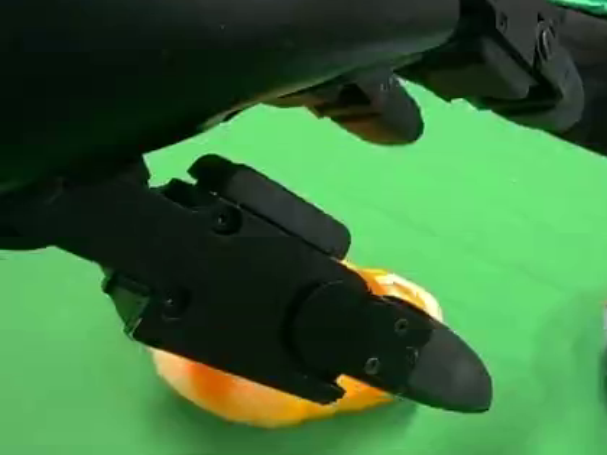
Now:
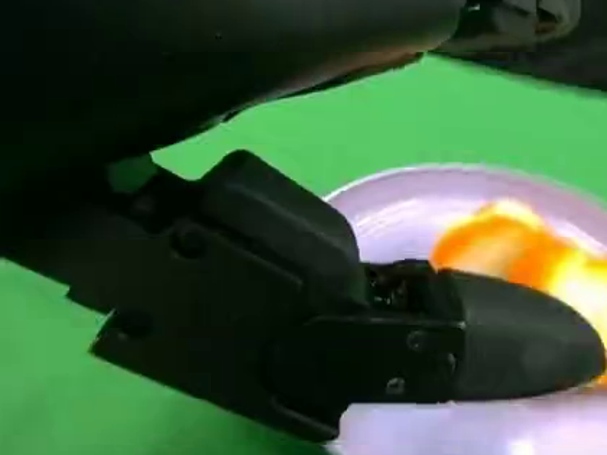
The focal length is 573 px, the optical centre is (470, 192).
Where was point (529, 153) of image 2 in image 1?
out of view
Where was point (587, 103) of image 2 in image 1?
out of view
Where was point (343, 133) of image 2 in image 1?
out of view
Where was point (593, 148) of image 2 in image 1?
out of view
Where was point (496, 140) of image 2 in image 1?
out of view
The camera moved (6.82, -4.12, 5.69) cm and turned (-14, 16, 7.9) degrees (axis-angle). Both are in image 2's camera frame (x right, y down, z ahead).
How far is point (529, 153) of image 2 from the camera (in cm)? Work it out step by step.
In image 1: out of view, so can't triangulate
Depth by eye: about 39.0 cm
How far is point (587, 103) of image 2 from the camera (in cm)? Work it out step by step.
In image 1: out of view, so can't triangulate
Depth by eye: about 48.9 cm
